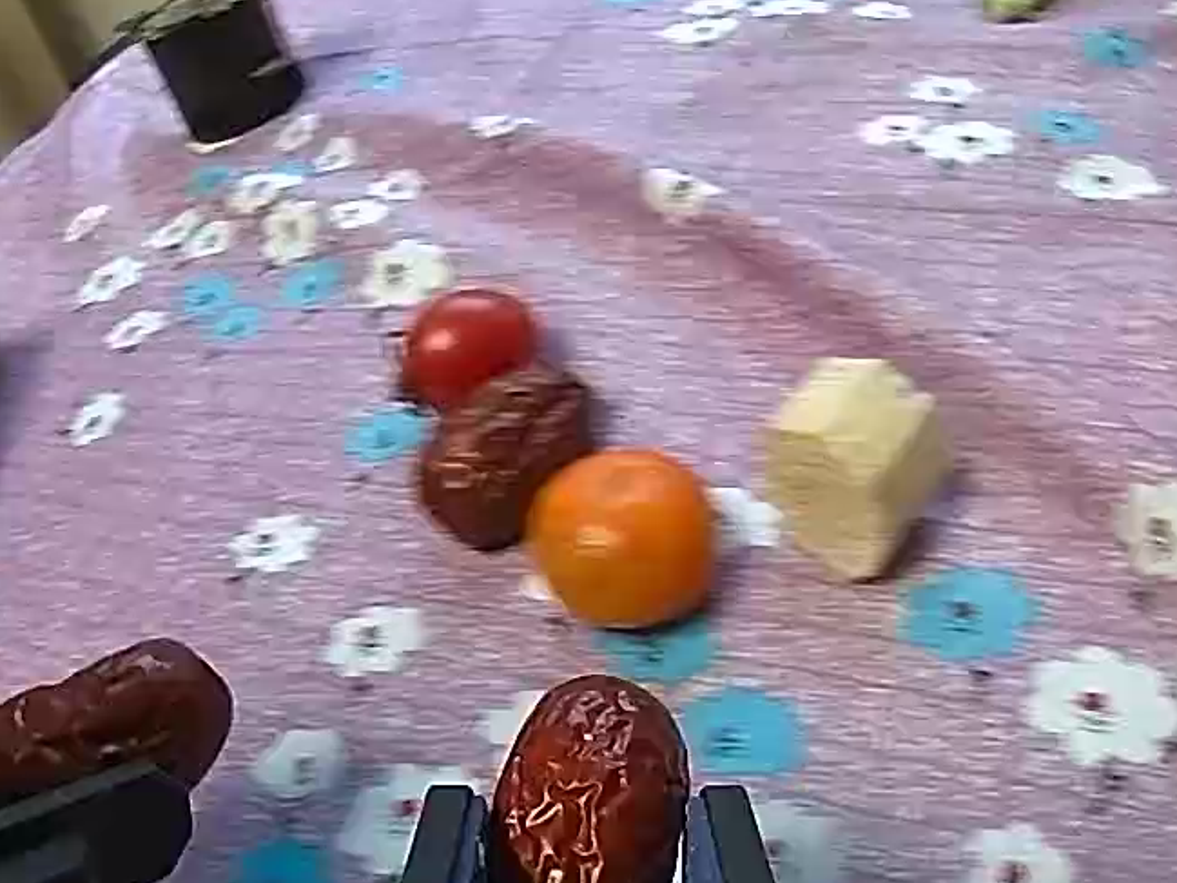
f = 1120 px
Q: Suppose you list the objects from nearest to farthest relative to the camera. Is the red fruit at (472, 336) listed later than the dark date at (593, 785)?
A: yes
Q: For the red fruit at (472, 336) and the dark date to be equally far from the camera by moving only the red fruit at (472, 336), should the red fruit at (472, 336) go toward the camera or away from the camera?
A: toward the camera
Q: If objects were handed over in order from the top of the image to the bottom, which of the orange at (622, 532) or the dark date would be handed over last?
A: the dark date
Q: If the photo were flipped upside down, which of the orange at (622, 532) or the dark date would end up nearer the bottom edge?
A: the orange
